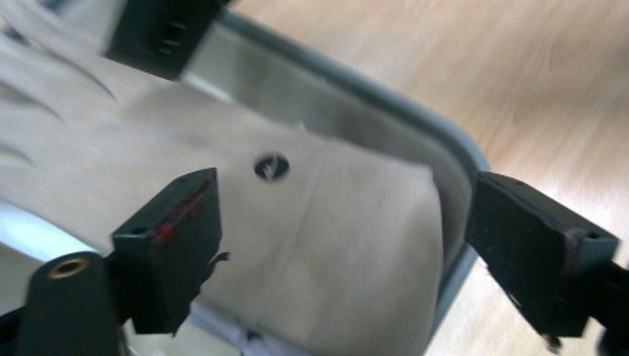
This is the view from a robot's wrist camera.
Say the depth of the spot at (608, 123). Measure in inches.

9.0 in

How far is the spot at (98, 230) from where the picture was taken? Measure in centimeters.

10.2 cm

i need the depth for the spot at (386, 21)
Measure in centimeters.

27.8 cm

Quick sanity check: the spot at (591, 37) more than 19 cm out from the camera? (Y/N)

Y

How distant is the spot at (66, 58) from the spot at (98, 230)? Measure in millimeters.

79 mm

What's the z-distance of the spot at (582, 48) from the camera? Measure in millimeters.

252 mm

